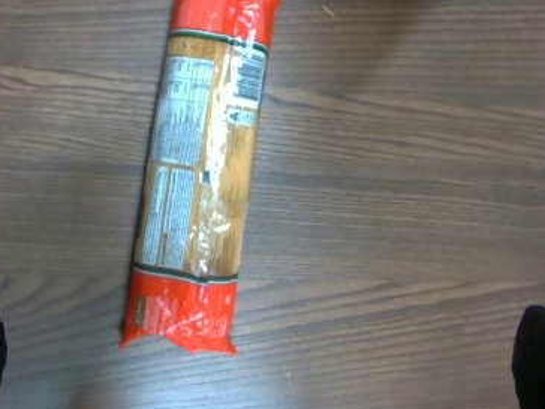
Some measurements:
<question>Tell me the gap between the fingertips and the pasta packet seen at [181, 301]. Answer in cm.</question>
<answer>27.8 centimetres</answer>
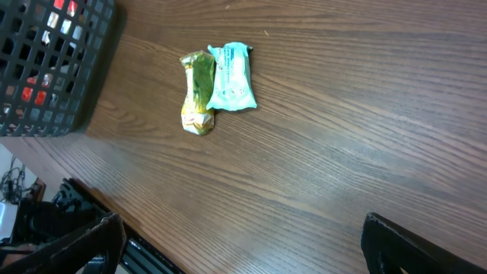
<question>Tell me the gap between the fingertips and the green snack pouch seen at [232, 97]. Answer in cm.</question>
<answer>32.1 centimetres</answer>
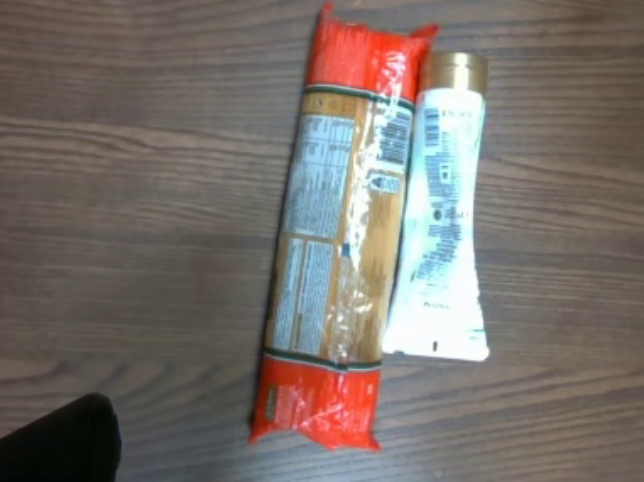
<question>Tell me the gap between the fingertips and the packet seen at [337, 249]. Answer in cm.</question>
<answer>26.9 centimetres</answer>
